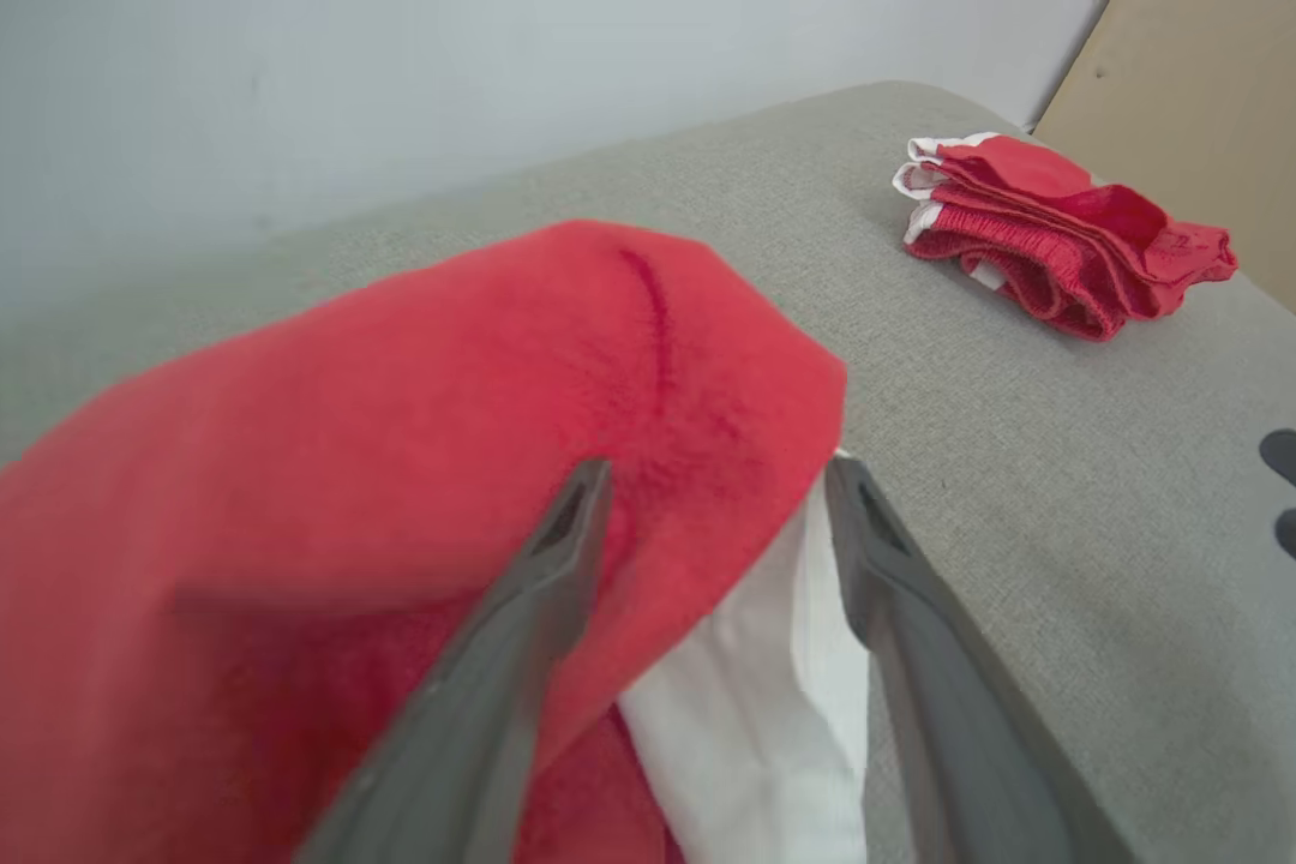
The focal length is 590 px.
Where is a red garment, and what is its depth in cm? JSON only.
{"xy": [1099, 259], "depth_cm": 26.3}
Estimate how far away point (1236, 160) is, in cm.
90.5
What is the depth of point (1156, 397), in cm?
28.8
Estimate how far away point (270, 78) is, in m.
0.326
